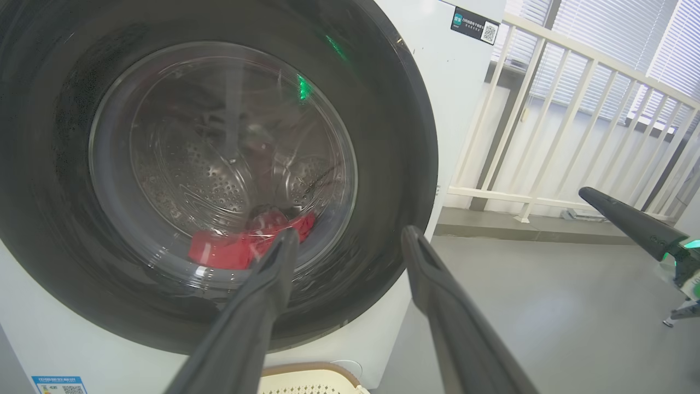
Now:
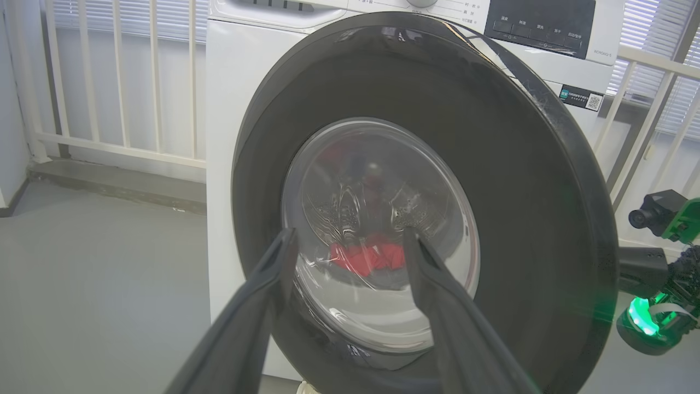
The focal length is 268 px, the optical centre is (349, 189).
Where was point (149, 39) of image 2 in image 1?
out of view
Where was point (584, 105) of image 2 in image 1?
[479, 36]
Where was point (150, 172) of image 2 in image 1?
out of view
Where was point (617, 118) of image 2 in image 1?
[499, 83]
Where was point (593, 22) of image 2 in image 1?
out of view
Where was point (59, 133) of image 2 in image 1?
out of view
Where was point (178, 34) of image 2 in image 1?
out of view
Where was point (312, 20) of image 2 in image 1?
out of view
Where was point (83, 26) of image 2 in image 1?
out of view
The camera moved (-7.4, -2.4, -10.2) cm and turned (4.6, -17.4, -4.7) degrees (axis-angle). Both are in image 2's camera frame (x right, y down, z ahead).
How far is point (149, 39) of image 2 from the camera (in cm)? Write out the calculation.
In image 1: out of view, so can't triangulate
Depth ~ 104.6 cm
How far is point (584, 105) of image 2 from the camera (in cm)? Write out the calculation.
In image 1: (479, 36)
Lens distortion: too large to triangulate
Depth ~ 37.0 cm
